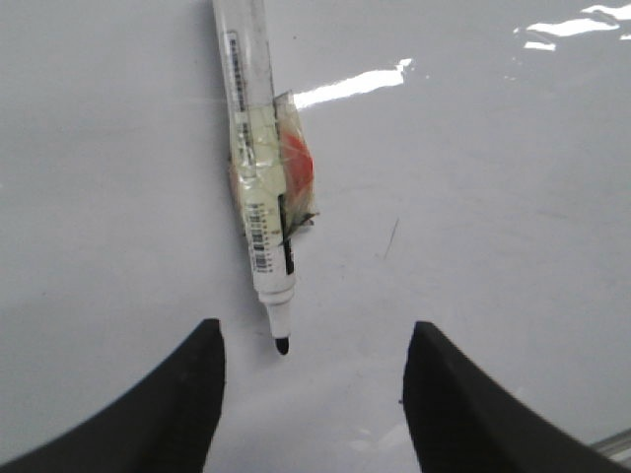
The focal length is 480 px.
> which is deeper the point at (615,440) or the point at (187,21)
The point at (615,440).
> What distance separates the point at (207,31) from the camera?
170 mm.
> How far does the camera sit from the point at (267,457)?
201 mm.
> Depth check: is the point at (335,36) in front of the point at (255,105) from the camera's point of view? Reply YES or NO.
NO.
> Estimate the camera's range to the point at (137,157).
172 mm.
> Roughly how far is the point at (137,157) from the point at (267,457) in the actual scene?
131 mm.
